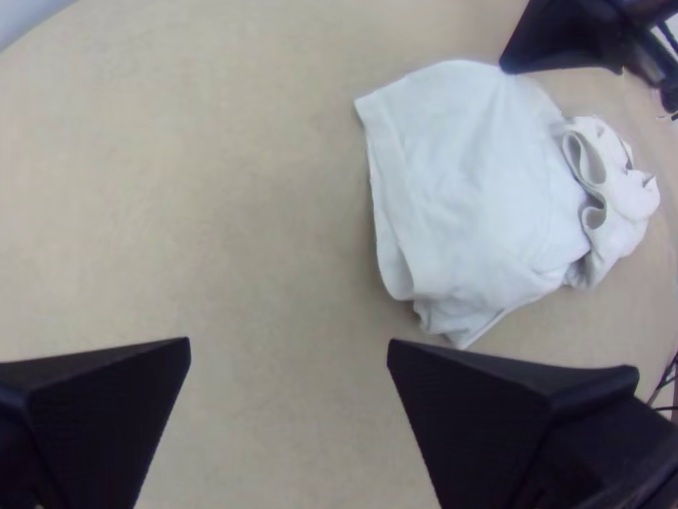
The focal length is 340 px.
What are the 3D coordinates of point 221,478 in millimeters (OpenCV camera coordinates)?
(-79, 164, 196)

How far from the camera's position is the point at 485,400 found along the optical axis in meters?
0.06

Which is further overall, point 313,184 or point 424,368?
point 313,184

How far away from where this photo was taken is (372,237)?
0.781 feet

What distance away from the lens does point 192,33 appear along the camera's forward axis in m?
0.24

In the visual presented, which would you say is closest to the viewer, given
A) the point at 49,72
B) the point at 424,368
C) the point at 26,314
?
the point at 424,368

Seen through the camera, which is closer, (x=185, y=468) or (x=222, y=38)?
(x=185, y=468)

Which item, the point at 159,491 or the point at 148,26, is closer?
the point at 159,491

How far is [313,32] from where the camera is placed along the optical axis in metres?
0.26

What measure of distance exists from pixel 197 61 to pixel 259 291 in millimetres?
204

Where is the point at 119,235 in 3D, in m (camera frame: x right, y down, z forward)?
(-0.158, -0.015, 0.208)

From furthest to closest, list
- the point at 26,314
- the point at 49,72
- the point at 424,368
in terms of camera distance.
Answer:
the point at 49,72 > the point at 26,314 > the point at 424,368

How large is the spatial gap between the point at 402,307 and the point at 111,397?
202 millimetres

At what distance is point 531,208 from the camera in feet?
0.62

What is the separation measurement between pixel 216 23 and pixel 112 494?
0.34m

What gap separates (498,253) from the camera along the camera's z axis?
0.18 metres

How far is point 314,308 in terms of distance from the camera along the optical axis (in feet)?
0.74

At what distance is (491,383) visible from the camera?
0.06 meters

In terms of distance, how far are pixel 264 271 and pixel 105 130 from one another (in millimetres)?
181

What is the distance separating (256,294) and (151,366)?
0.14 meters

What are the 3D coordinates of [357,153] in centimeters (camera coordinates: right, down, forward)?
(1.5, -7.6, 24.6)

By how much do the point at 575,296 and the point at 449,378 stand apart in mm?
279

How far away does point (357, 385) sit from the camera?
8.73 inches
